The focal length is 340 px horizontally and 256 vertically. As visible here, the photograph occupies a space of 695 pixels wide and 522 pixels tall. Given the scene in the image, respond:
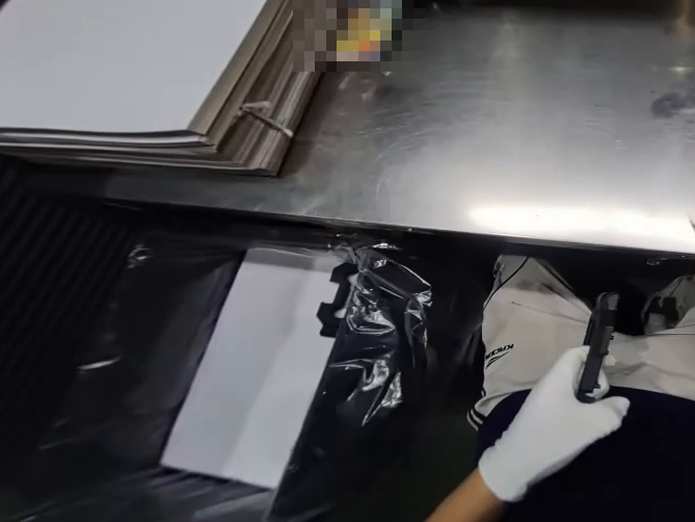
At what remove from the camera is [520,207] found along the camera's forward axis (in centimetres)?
32.4

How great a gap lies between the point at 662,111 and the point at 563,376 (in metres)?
0.371

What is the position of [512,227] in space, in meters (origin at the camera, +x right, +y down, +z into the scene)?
(0.134, -0.042, 0.326)

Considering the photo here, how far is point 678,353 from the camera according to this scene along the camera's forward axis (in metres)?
0.304

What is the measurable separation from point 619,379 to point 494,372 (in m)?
0.181

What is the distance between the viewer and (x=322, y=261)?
792 mm

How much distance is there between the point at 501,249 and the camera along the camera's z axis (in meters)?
0.626

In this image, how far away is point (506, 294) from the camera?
0.526 m

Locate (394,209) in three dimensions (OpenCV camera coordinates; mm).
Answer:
(37, -72, 413)

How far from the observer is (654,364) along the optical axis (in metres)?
0.318

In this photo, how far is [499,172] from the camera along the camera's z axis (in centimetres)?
34.5

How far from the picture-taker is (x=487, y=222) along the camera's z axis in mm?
343

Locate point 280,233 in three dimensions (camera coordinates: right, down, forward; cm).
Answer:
(-8.8, -5.7, 68.4)

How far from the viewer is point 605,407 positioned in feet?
0.757
